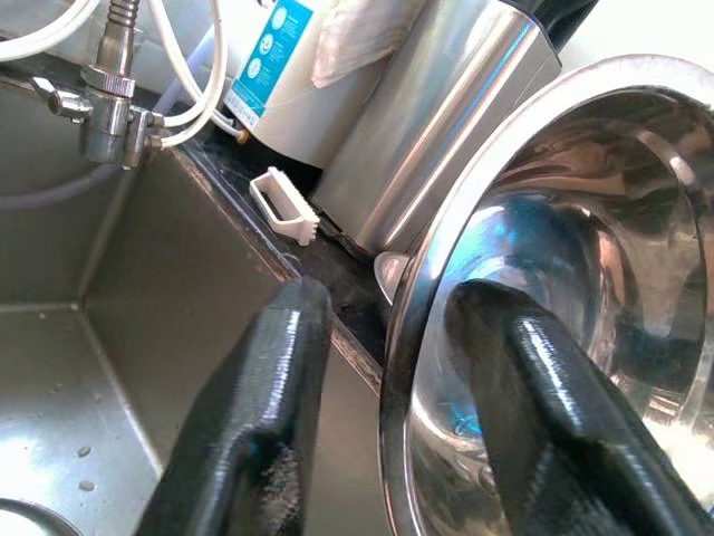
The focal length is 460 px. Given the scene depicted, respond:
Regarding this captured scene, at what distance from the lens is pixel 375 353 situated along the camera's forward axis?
11.20 inches

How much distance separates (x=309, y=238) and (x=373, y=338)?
0.10 meters

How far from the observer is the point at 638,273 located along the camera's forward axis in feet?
0.52

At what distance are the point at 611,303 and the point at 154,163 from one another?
37.6cm

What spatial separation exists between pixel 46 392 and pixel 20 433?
4.3cm

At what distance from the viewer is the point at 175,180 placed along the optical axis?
37.8 cm

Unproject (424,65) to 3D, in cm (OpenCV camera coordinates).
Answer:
(5.2, -16.8, 36.9)

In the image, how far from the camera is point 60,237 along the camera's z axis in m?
0.42

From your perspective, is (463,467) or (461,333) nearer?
(461,333)

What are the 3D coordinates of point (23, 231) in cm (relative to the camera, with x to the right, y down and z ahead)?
(-30.1, -3.0, 39.0)

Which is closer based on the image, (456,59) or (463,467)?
(463,467)

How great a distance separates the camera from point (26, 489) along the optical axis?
32.7 cm

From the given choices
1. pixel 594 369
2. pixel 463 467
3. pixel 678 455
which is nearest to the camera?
pixel 594 369

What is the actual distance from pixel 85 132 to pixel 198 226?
119 mm

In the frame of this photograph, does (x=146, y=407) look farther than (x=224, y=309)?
Yes

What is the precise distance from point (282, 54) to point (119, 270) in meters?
0.26

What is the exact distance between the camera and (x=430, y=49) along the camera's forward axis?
367mm

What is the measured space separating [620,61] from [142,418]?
1.444 ft

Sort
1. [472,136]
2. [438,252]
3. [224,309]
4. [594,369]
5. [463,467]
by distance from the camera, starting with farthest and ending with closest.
[472,136], [224,309], [463,467], [438,252], [594,369]

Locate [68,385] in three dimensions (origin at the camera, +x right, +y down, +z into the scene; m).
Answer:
(-0.270, 0.110, 0.404)

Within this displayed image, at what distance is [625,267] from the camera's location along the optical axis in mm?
159

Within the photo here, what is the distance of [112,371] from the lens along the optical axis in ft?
1.41

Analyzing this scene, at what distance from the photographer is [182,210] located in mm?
373
